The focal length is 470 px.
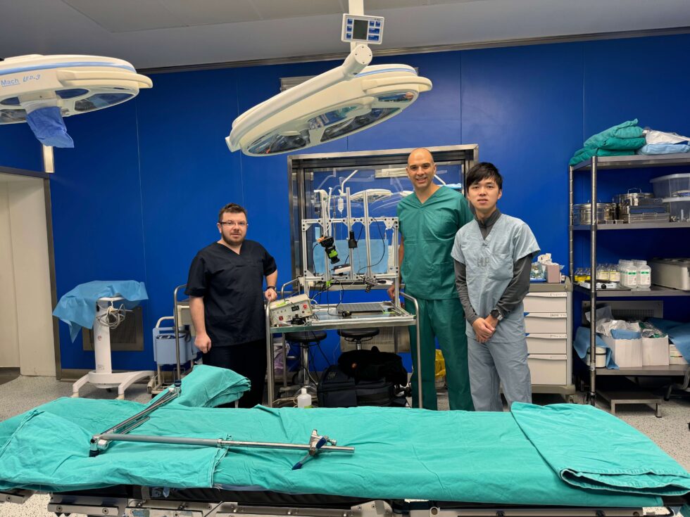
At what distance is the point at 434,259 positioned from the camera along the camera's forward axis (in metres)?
2.89

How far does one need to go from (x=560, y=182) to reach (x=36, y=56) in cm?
371

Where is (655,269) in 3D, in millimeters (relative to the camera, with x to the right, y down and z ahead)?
(2451, 89, 3715)

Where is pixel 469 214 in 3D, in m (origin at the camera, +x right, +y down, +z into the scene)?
(0.78, -0.27, 2.96)

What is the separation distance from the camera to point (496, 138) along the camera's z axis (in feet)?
13.0

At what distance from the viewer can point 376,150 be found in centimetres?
407

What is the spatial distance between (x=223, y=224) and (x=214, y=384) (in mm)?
1187

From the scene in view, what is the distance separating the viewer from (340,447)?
1.45 m

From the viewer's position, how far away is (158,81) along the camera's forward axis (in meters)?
4.22

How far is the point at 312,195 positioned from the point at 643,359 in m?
2.96

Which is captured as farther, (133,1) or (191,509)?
(133,1)

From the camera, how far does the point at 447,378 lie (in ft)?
9.61

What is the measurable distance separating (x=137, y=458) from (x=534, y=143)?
12.0 ft

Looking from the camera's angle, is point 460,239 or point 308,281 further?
point 308,281

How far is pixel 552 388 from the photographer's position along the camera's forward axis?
11.6 ft

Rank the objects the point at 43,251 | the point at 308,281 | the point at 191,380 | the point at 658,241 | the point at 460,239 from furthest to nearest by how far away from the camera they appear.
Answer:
the point at 43,251 > the point at 658,241 > the point at 308,281 > the point at 460,239 > the point at 191,380

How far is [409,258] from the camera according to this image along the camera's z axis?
299 cm

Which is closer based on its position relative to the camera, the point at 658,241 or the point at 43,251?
the point at 658,241

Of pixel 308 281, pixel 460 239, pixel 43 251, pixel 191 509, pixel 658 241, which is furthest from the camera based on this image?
pixel 43 251

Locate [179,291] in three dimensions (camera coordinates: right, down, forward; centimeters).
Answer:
(-151, 30, 431)

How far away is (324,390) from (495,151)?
246 cm

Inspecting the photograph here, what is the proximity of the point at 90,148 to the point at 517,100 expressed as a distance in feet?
12.5

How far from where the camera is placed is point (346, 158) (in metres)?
4.19
